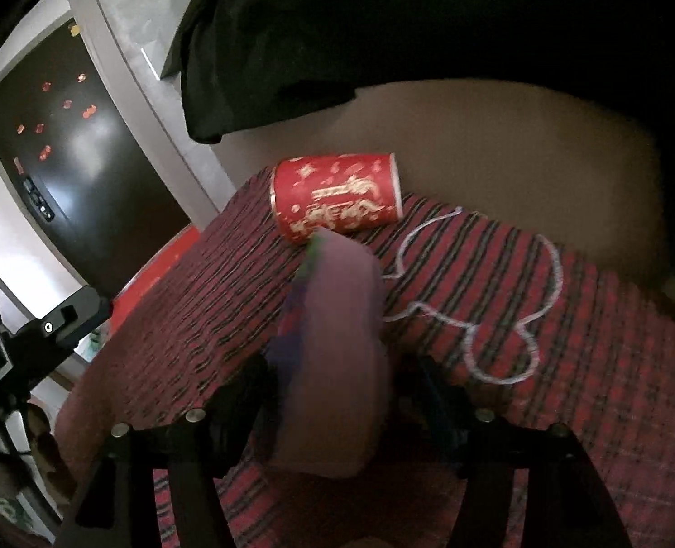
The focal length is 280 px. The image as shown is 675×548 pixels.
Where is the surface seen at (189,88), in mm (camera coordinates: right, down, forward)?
(-206, -262, 284)

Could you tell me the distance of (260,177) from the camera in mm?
317

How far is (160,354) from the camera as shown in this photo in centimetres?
20.2

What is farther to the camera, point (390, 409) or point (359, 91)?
point (359, 91)

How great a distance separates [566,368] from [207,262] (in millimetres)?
307

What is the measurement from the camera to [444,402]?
7.6 cm

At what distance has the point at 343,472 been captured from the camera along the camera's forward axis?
3.54 inches

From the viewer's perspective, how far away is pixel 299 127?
0.278 metres

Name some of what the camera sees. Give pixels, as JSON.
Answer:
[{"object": "white string", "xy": [470, 348]}, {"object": "blurred purple toy", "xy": [339, 343]}]

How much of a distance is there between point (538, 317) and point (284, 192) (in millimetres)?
178

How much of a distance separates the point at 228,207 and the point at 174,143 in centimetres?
36.0

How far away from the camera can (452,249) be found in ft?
0.549

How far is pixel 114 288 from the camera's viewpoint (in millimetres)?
1553

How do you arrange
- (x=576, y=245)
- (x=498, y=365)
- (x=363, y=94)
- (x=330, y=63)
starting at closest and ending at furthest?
(x=498, y=365) → (x=576, y=245) → (x=330, y=63) → (x=363, y=94)

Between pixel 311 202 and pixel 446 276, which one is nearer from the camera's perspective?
pixel 446 276

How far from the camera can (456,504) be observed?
74mm

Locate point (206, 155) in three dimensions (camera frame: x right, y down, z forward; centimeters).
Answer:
(-30.8, -28.1, 56.2)

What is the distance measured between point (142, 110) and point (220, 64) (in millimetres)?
381
